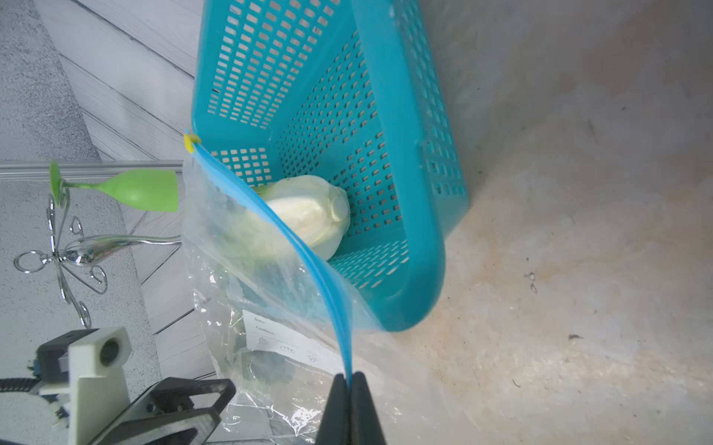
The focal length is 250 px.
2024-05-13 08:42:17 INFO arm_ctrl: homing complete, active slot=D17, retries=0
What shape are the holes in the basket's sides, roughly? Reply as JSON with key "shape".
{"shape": "rectangular"}

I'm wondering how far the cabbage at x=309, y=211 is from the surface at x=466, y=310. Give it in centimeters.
15.0 centimeters or so.

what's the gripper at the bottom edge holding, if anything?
the blue edge of a clear plastic bag

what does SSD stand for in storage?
solid-state drive

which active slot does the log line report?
D17

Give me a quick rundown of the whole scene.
A teal perforated plastic basket sits on a worn, pale surface with a whitish vegetable inside it. A clear plastic bag with a blue strip along its edge stretches from the basket to dark gripper fingers. At the left there's a second robot gripper, a metal rack with curled hooks and a green utensil.

